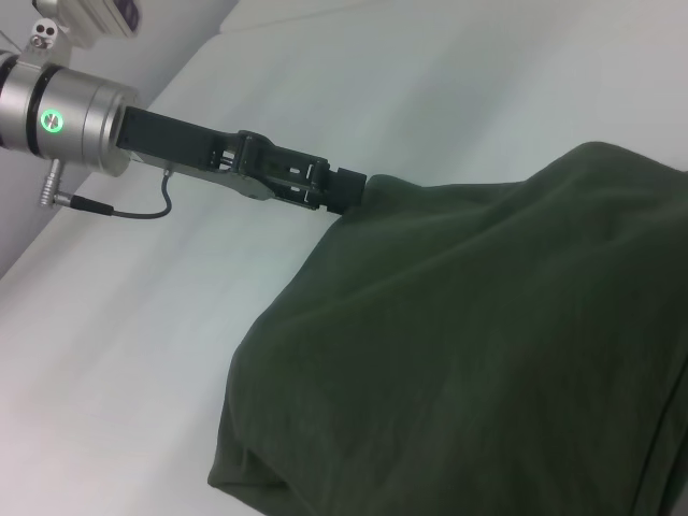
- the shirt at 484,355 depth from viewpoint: 31.2 cm
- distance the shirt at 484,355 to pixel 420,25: 39.0 cm
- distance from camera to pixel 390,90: 55.9 cm
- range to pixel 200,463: 40.8 cm
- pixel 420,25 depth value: 60.2 cm
